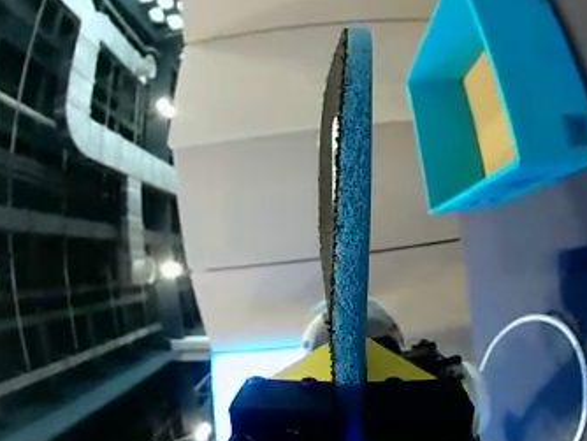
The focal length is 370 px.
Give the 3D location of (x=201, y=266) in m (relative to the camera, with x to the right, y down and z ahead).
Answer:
(-0.518, 0.254, 2.017)

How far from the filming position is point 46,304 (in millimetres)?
3897

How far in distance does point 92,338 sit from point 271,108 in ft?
15.069

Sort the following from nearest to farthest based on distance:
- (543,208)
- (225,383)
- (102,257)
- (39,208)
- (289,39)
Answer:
(543,208)
(225,383)
(289,39)
(39,208)
(102,257)

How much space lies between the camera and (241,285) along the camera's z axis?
2017 mm

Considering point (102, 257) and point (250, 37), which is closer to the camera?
point (250, 37)

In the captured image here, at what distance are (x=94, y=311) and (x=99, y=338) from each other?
0.407 metres

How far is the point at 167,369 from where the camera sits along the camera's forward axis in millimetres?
6065

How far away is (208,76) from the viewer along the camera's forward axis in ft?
6.601

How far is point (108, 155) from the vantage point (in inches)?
195.30

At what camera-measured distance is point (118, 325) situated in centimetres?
531.2

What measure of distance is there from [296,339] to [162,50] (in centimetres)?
550.3

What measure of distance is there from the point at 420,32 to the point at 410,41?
0.400ft

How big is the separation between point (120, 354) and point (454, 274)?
5238mm

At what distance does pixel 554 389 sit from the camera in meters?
0.475

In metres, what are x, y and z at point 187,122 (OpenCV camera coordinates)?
(-0.591, -0.524, 1.916)

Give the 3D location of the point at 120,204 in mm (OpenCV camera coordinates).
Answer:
(-2786, -224, 5474)

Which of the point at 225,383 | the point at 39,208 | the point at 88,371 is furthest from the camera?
the point at 88,371

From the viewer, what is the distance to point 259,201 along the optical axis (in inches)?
75.75

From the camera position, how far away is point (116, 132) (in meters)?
5.285

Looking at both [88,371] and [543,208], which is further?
[88,371]

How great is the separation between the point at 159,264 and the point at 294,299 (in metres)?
4.856
